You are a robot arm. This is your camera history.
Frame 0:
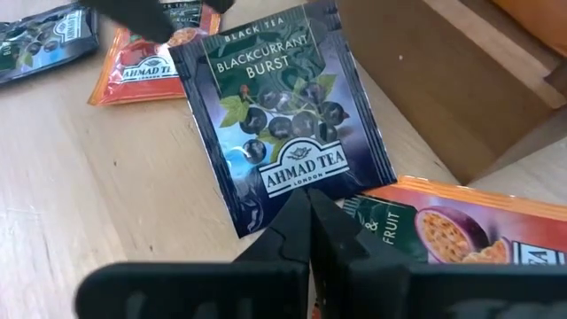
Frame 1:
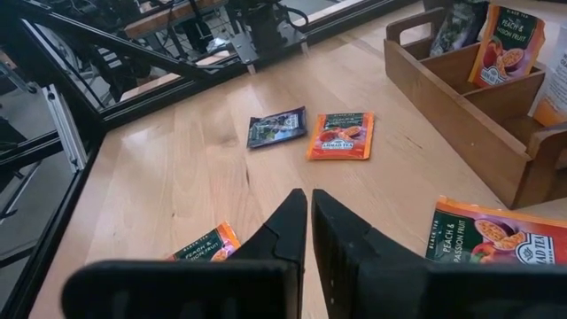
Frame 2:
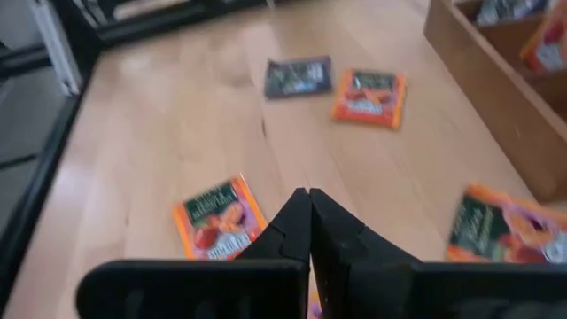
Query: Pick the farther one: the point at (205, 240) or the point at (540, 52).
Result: the point at (540, 52)
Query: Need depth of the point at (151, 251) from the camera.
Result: ~22.8 cm
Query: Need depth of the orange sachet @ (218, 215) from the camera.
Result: ~23.2 cm
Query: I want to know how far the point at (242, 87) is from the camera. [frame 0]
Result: ~10.9 cm
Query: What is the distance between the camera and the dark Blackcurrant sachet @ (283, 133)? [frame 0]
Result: ~10.8 cm
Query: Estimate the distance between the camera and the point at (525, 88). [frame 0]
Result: ~6.8 cm
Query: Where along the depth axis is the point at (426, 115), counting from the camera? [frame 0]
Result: ~10.7 cm
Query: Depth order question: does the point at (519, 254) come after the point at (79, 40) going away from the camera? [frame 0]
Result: no
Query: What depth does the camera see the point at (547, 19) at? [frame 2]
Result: ~25.1 cm
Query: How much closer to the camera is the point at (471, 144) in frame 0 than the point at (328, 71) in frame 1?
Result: 35.6 cm
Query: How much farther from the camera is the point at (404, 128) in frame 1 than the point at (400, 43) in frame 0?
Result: 19.5 cm
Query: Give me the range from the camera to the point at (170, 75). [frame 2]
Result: ~39.3 cm
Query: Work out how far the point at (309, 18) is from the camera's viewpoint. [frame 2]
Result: ~42.5 cm
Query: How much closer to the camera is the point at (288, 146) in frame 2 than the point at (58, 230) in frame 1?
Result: 7.0 cm
